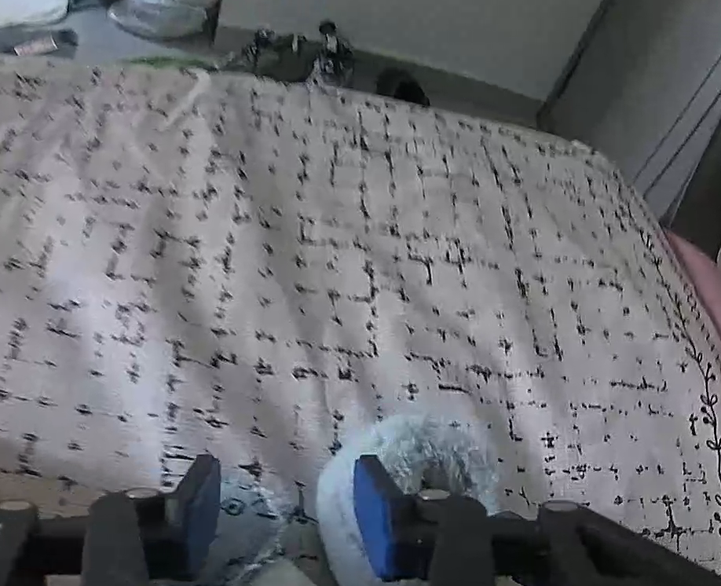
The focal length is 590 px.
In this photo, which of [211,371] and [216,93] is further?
[216,93]

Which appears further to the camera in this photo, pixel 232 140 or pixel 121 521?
pixel 232 140

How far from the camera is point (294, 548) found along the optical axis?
0.218 m

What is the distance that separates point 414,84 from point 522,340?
1095 millimetres

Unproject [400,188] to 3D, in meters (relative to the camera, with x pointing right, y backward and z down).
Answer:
(0.028, -0.401, -0.072)

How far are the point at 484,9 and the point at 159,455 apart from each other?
1371mm

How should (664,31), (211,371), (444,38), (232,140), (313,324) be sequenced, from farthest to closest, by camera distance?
(444,38) → (664,31) → (232,140) → (313,324) → (211,371)

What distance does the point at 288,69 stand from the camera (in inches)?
47.38

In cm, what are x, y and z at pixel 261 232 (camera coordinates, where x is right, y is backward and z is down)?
(-5.7, -33.8, -3.5)

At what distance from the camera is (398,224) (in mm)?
384

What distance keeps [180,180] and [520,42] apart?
1.289 meters

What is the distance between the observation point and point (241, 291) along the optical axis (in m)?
0.307

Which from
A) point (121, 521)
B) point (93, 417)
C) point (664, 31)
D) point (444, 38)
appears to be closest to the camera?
point (121, 521)

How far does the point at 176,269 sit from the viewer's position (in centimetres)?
30.6

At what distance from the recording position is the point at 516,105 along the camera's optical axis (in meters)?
1.491

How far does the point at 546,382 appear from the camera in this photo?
1.079ft

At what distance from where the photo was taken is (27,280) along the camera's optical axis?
27.3 centimetres

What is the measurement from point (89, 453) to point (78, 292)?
0.299 feet

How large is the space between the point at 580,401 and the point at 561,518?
25.4cm

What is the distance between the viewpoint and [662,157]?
1.093 m

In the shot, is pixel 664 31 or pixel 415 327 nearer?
pixel 415 327

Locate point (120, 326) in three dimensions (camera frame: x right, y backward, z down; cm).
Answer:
(-11.8, -27.0, 1.6)

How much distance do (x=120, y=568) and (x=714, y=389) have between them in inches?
16.00
